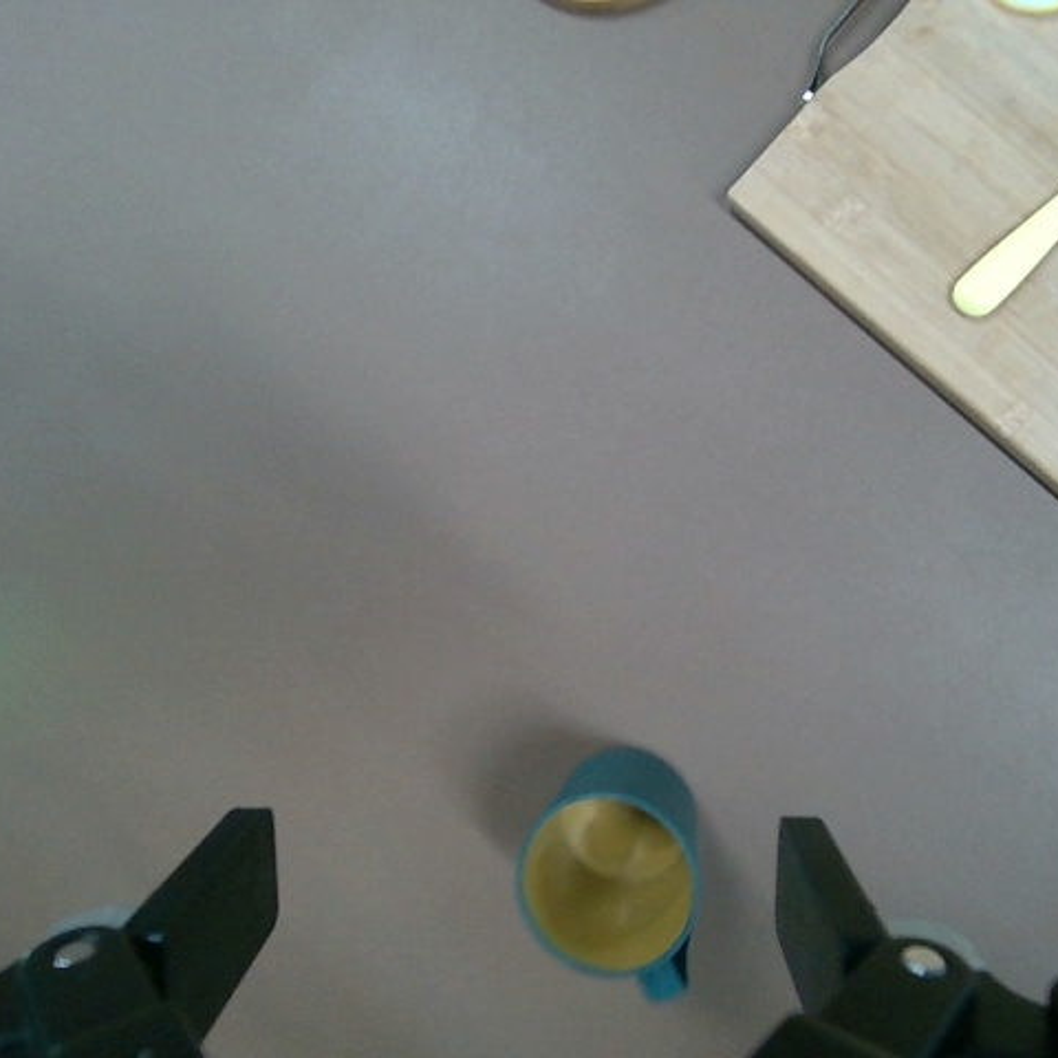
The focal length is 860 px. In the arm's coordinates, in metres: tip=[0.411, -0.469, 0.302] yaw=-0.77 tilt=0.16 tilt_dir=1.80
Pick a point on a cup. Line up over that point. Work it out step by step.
Cup: at (613, 889)
Going straight down, the gripper lands at: (642, 650)
Error right in the image ≈ -0.016 m
Error up in the image ≈ -0.126 m
Image right, in the arm's axes = (cos(yaw), sin(yaw)) = (cos(-0.77), sin(-0.77)) = (0.718, -0.696)
Image up, in the arm's axes = (-sin(yaw), cos(yaw)) = (0.696, 0.718)
Move = error right · image right + error up · image up = -0.016 · (0.718, -0.696) + (-0.126) · (0.696, 0.718) = (-0.099, -0.079) m
Goal = tip + move = (0.411, -0.469) + (-0.099, -0.079) = (0.312, -0.548) m
Length of the move = √((-0.099)² + (-0.079)²) = 0.127 m
Lined up to begin with (within 0.02 m)? 0.127 ≥ 0.02, so no
